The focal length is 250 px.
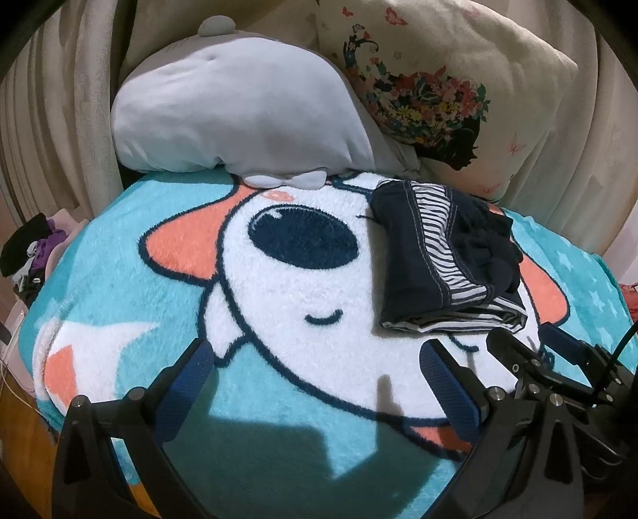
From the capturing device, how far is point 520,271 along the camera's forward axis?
0.232 meters

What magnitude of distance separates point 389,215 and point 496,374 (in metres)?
0.160

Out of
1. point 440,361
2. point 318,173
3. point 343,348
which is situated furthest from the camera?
point 318,173

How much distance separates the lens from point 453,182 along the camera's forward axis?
1.078ft

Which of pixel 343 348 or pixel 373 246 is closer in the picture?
pixel 343 348

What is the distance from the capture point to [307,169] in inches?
11.18

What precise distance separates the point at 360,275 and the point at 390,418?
114 mm

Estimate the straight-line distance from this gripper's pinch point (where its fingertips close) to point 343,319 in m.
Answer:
0.041

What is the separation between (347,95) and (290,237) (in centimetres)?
18.9

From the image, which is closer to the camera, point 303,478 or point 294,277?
point 303,478

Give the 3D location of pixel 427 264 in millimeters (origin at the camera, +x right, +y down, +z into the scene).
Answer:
(74, -2, 153)

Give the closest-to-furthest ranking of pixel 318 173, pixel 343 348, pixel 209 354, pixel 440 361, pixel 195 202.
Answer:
pixel 440 361 < pixel 209 354 < pixel 343 348 < pixel 195 202 < pixel 318 173

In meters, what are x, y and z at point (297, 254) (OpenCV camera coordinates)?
(-0.016, -0.011, 0.207)

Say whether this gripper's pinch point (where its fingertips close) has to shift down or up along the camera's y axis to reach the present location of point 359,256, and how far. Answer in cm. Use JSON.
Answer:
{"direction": "up", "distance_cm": 4.5}

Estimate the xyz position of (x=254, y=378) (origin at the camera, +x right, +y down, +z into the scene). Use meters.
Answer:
(-0.038, 0.067, 0.134)

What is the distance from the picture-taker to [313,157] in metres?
0.272

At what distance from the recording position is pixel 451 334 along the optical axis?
0.533 ft

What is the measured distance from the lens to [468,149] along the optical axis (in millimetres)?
259

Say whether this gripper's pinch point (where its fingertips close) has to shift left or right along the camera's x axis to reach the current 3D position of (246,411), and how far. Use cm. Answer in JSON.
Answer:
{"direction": "left", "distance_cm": 4.0}

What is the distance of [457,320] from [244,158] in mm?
274

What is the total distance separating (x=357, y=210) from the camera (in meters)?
0.264

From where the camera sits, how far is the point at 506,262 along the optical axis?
160 mm

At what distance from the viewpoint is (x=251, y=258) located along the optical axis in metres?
0.196

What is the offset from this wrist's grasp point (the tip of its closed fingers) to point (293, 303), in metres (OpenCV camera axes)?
(-0.016, -0.010, 0.041)

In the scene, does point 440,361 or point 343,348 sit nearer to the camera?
point 440,361

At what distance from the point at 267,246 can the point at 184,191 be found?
15.2 centimetres

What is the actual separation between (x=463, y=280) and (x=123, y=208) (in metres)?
0.356
